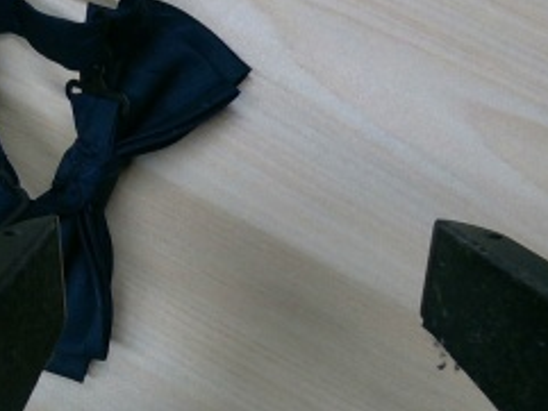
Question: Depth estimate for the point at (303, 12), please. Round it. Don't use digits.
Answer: seventeen centimetres

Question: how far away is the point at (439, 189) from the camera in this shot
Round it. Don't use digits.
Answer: sixteen centimetres

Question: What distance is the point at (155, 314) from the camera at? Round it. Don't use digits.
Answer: fifteen centimetres

